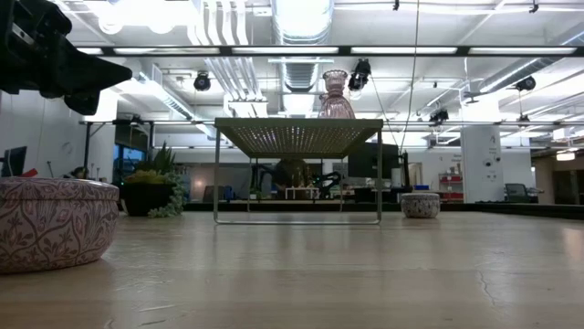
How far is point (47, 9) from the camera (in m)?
0.35
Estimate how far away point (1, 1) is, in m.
0.28
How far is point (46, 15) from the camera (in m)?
0.36
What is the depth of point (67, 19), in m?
0.39
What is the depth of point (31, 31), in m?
0.34
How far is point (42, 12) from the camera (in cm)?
34.9
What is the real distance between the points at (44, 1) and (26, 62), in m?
0.09
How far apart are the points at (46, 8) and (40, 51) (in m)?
0.06
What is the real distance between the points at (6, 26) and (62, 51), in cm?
7.0
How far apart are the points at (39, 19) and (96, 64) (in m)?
0.08
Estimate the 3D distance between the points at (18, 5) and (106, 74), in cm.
9.6
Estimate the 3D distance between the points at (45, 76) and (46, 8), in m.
0.08
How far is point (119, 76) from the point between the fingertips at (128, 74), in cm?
1.2
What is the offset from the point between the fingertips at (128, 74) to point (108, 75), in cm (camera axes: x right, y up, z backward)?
-1.7, -0.6, 1.5
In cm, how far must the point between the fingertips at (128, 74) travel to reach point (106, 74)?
2.4
